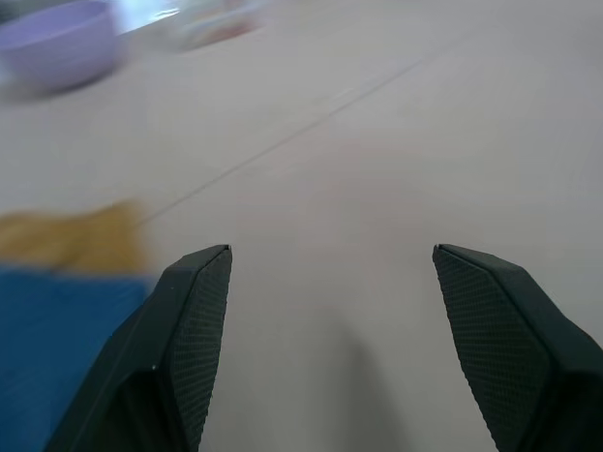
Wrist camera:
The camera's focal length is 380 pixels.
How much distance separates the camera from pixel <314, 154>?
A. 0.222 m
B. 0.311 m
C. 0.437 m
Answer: A.
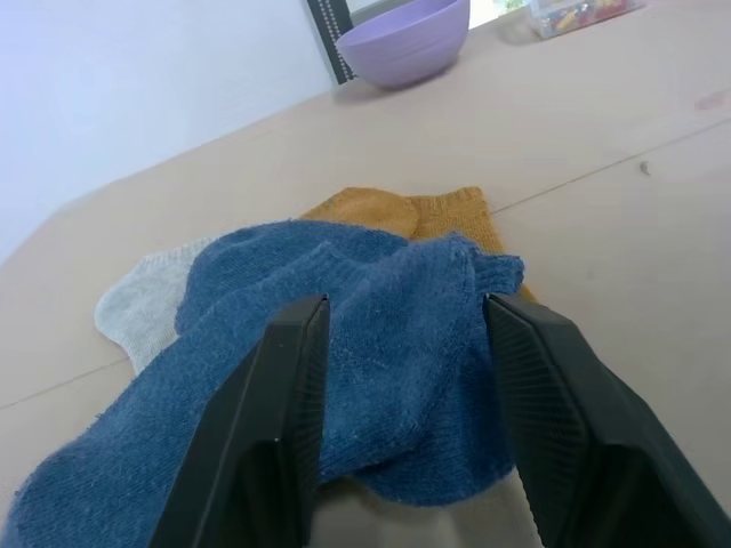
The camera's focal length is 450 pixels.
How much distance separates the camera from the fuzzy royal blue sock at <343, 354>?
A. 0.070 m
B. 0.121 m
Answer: B.
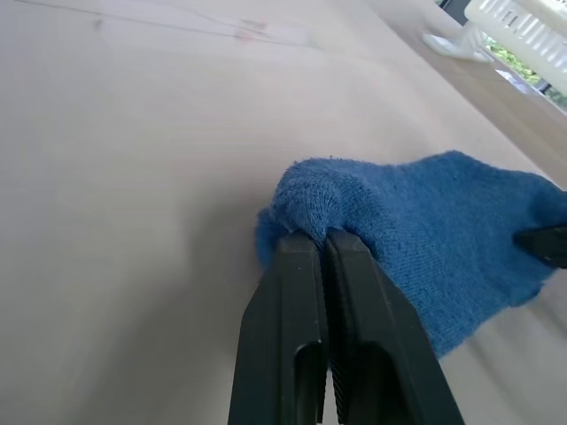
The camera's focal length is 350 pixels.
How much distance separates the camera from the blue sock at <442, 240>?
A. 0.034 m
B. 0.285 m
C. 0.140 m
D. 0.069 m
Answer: C.
